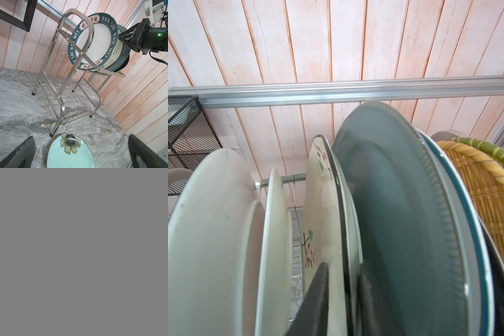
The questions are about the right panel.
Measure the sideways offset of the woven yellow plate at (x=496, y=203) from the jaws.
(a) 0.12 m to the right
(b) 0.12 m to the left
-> a
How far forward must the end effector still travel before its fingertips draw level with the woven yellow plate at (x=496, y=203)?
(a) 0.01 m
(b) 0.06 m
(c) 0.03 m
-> b
